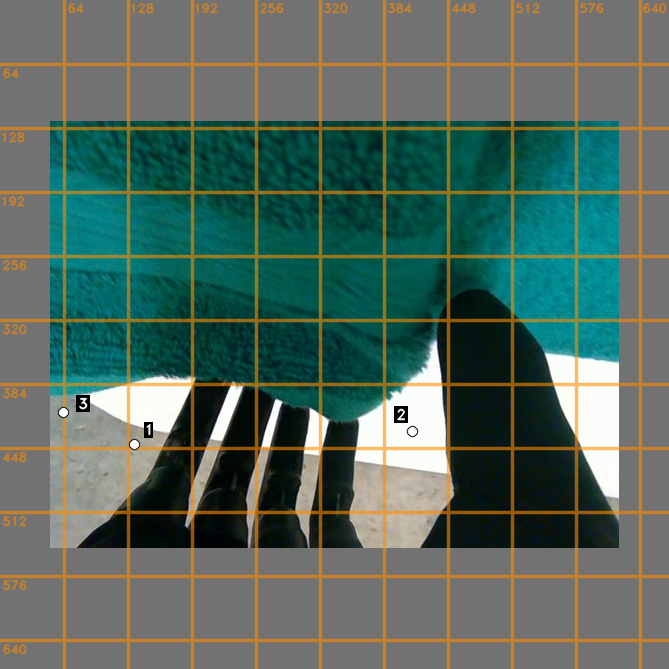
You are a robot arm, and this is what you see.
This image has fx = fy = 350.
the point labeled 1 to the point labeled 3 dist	12 cm
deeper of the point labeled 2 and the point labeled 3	The point labeled 3
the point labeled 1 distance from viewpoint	50 cm
